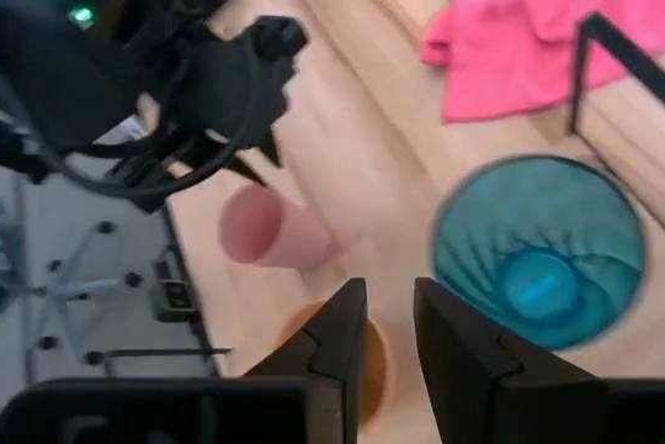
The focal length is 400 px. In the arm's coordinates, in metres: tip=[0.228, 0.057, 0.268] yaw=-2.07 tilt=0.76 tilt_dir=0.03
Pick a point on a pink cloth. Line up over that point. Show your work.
Pink cloth: at (501, 41)
Spot straight below the gripper: (509, 326)
Error right in the image ≈ 0.021 m
Error up in the image ≈ 0.296 m
Image right, in the arm's axes = (cos(yaw), sin(yaw)) = (cos(-2.07), sin(-2.07)) = (-0.479, -0.878)
Image up, in the arm's axes = (-sin(yaw), cos(yaw)) = (0.878, -0.479)
Move = error right × image right + error up × image up = 0.021 × (-0.479, -0.878) + 0.296 × (0.878, -0.479) = (0.250, -0.160) m
Target = tip + move = (0.228, 0.057) + (0.250, -0.160) = (0.478, -0.103) m
Distance to move = √(0.250² + (-0.160)²) = 0.297 m
Lined up before the move (within 0.02 m)? 0.297 ≥ 0.02, so no
